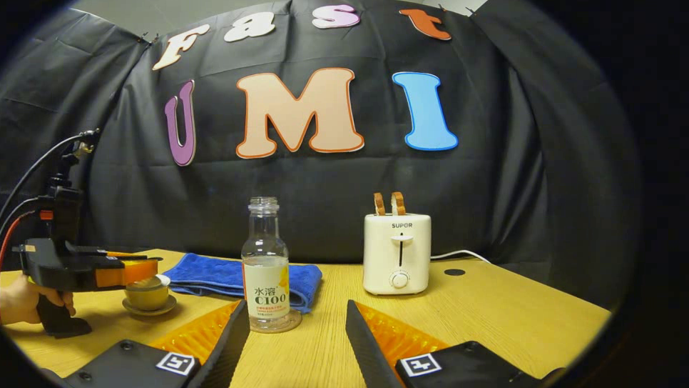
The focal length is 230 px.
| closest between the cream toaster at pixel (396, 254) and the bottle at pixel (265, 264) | the bottle |
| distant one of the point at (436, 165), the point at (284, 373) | the point at (436, 165) |
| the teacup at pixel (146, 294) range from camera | 19.4 cm |
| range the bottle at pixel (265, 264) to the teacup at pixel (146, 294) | 19.2 cm |
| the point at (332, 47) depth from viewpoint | 64.3 cm |
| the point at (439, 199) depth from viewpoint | 60.1 cm |
